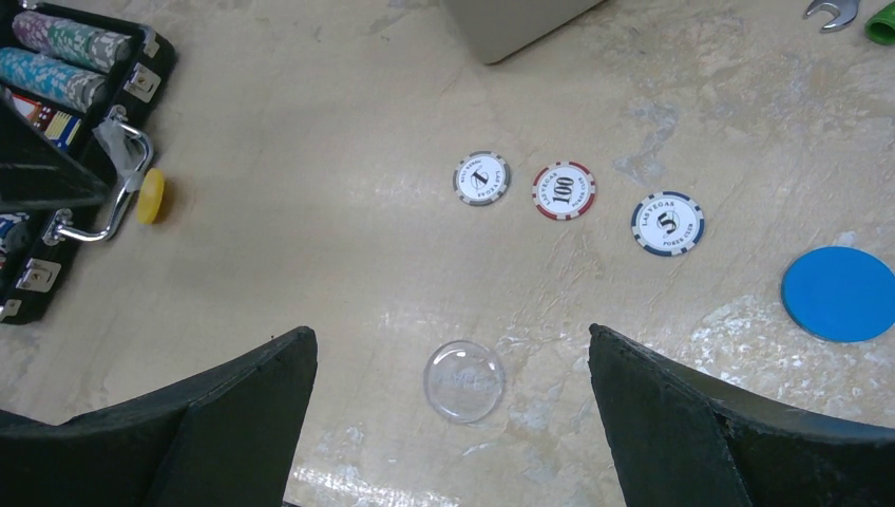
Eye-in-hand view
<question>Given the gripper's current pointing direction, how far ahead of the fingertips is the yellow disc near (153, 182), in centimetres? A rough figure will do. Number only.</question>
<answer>24</answer>
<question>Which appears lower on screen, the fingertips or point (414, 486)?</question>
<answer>point (414, 486)</answer>
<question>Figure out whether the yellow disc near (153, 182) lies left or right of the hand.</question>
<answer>left</answer>
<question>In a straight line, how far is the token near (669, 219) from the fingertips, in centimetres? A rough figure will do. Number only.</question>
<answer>19</answer>
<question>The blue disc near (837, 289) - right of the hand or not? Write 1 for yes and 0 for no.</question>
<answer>1</answer>
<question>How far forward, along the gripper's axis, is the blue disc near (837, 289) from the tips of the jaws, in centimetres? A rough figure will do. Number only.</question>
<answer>7</answer>
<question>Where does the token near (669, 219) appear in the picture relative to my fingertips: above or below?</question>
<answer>above</answer>
